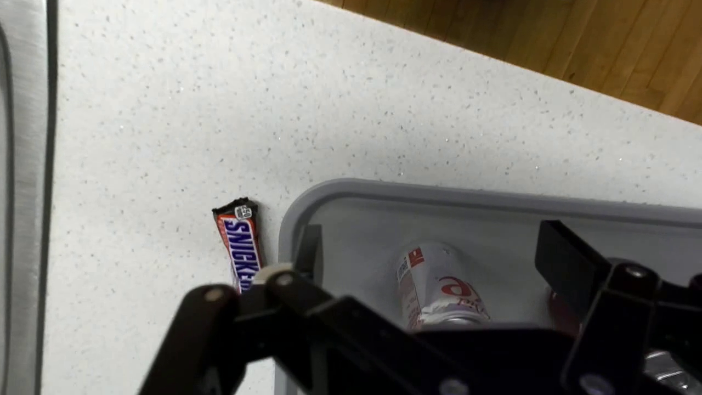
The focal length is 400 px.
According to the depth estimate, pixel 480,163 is 32.0 cm from the camera.
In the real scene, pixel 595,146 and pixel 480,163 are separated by 9.0 cm, point to point.
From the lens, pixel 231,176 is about 32.8 cm away.
